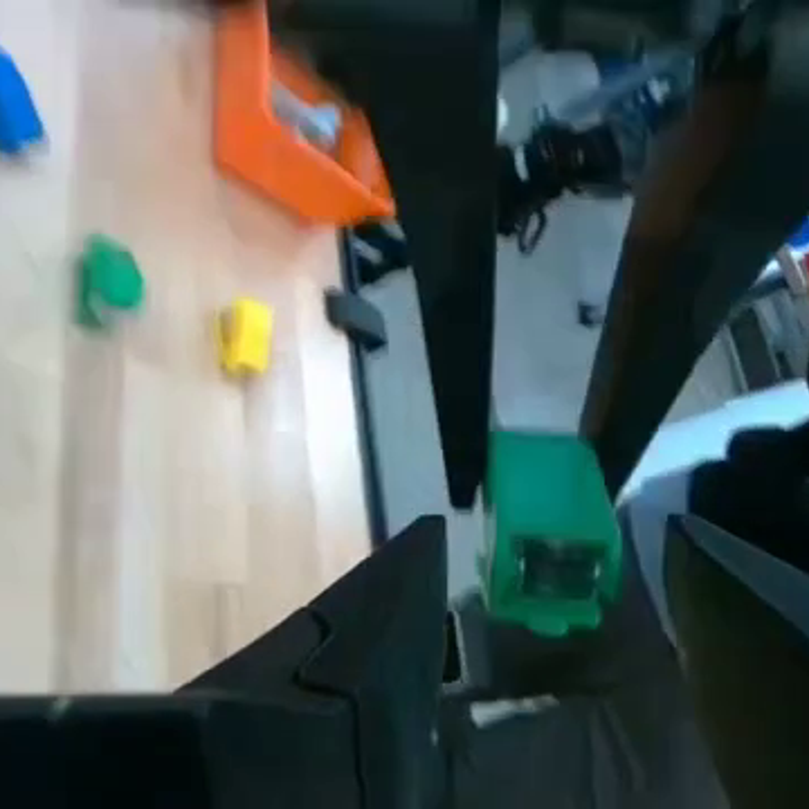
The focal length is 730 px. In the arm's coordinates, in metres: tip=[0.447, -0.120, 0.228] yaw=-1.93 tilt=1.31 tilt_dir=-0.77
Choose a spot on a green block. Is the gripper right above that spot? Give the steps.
Green block: pixel (551, 562)
Going straight down, the gripper lands at: (551, 539)
Error right in the image: about -0.006 m
Error up in the image: about -0.009 m
Image right, in the arm's axes = (cos(yaw), sin(yaw)) = (cos(-1.93), sin(-1.93)) = (-0.352, -0.936)
Image up, in the arm's axes = (-sin(yaw), cos(yaw)) = (0.936, -0.352)
Move = error right * image right + error up * image up = -0.006 * (-0.352, -0.936) + (-0.009) * (0.936, -0.352) = (-0.006, 0.009) m
New position = tip + move = (0.447, -0.120) + (-0.006, 0.009) = (0.441, -0.111) m
Length of the move = sqrt((-0.006)^2 + 0.009^2) = 0.011 m
Lined up (within 0.02 m)? 0.011 < 0.02, so yes
